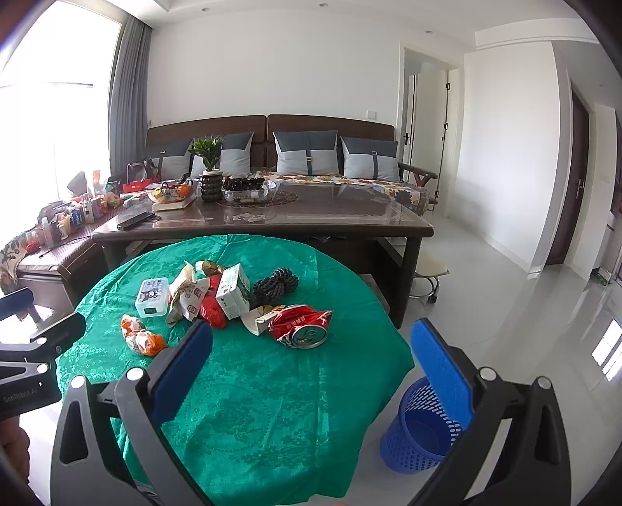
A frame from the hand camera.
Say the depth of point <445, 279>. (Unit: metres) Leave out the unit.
1.405
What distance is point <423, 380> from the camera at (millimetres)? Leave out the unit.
507
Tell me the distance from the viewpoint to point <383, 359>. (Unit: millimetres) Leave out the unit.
335
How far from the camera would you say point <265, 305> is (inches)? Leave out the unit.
15.9
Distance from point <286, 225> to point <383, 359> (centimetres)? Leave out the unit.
51.0
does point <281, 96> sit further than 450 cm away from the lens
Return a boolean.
false
